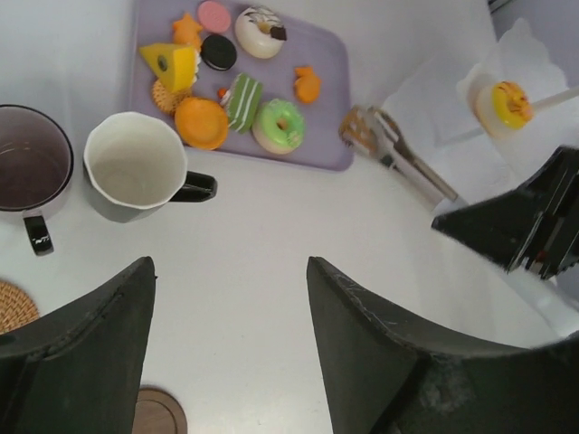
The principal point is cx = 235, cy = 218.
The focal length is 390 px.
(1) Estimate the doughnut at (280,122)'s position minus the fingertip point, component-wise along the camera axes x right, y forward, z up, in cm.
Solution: 5.8, 34.3, 14.0
